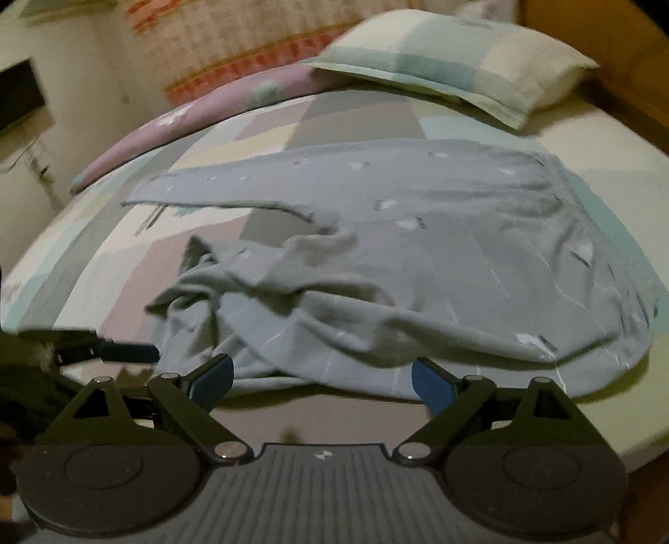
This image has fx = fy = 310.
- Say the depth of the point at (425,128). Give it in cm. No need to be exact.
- ~43 centimetres.
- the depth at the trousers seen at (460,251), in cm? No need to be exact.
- ~23 centimetres.
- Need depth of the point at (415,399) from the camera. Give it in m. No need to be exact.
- ~0.17 metres.
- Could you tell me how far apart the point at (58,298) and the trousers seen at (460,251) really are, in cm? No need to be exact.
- ~61 centimetres.
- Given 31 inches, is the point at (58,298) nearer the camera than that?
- Yes.
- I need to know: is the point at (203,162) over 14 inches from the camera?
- Yes.
